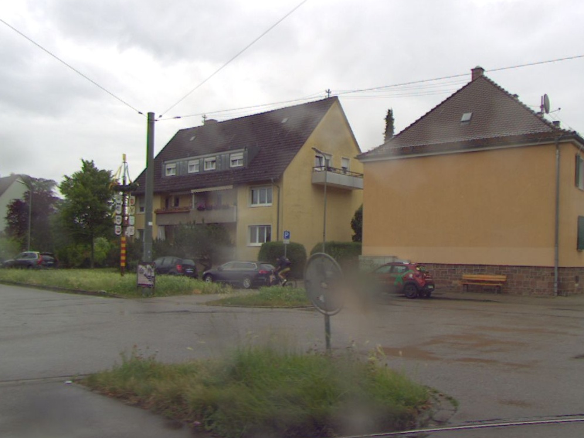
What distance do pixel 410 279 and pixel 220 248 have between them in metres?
16.2

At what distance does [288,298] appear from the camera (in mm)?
17737

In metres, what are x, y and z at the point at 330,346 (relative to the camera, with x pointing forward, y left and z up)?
(6.51, -0.44, -1.40)

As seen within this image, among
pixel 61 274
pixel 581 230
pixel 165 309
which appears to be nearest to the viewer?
pixel 165 309

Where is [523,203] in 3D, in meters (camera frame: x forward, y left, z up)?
(26.74, -10.50, 0.65)

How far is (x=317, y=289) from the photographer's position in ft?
21.4

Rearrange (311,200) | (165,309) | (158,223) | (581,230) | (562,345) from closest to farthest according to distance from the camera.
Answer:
(562,345) → (165,309) → (581,230) → (311,200) → (158,223)

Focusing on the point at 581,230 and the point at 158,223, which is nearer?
the point at 581,230

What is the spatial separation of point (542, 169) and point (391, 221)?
7606mm

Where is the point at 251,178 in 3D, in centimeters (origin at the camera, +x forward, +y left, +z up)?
(4250, 302, 284)

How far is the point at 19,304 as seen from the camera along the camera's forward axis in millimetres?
15848

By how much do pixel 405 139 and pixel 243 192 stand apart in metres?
15.6

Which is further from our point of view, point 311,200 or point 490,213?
point 311,200

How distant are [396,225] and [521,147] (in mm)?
7028

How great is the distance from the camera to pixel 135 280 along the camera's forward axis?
21.1 m

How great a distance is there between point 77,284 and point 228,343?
18.6 m

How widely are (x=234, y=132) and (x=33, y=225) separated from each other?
1906 cm

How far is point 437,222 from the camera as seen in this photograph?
29138 millimetres

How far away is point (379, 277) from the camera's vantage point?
1018 inches

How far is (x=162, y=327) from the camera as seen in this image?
11.0 m

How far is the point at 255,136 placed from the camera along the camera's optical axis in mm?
46189

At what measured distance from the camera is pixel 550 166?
26171mm

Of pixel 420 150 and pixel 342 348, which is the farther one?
pixel 420 150
